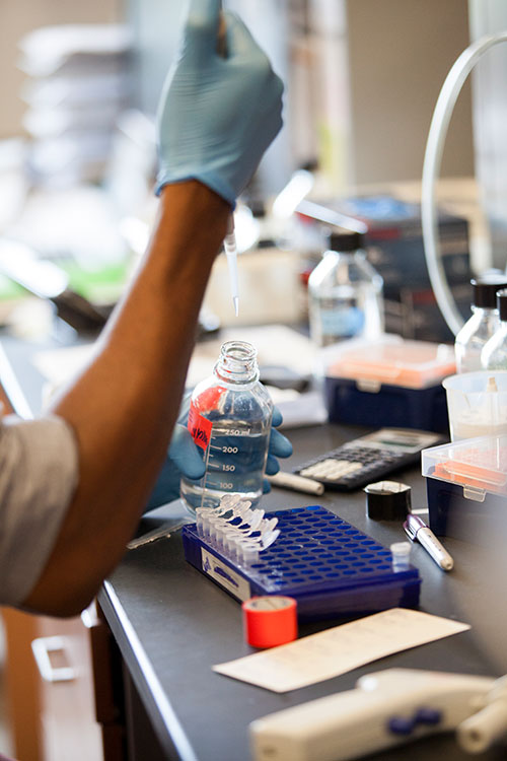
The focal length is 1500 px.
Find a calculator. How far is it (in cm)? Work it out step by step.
Position in the image: (368, 458)
Opposite edges: (299, 475), (440, 435)
Size in the image = sqrt((440 - 299)^2 + (475 - 435)^2) = 147 px
Physical size: about 12.9 cm
Depth = focal length * physical size / size in the image = 1500 * 12.9 / 147 = 131.6 cm
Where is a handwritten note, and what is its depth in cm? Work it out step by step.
Position in the image: (339, 648)
Opposite edges: (219, 673), (466, 624)
Size in the image = sqrt((466 - 219)^2 + (673 - 624)^2) = 252 px
Physical size: about 16.5 cm
Depth = focal length * physical size / size in the image = 1500 * 16.5 / 252 = 98.2 cm
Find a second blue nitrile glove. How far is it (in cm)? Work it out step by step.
Position in the image: (196, 464)
Opposite edges: (158, 474), (287, 438)
Size in the image = sqrt((287 - 158)^2 + (474 - 438)^2) = 134 px
Physical size: about 10.8 cm
Depth = focal length * physical size / size in the image = 1500 * 10.8 / 134 = 120.9 cm
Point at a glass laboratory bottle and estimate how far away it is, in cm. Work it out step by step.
Position in the image: (229, 428)
Opposite edges: (215, 505), (241, 341)
Size in the image = sqrt((241 - 215)^2 + (505 - 341)^2) = 166 px
Physical size: about 13.3 cm
Depth = focal length * physical size / size in the image = 1500 * 13.3 / 166 = 120.2 cm
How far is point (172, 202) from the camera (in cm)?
102.9
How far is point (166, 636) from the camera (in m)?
1.018
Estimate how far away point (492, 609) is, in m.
1.031
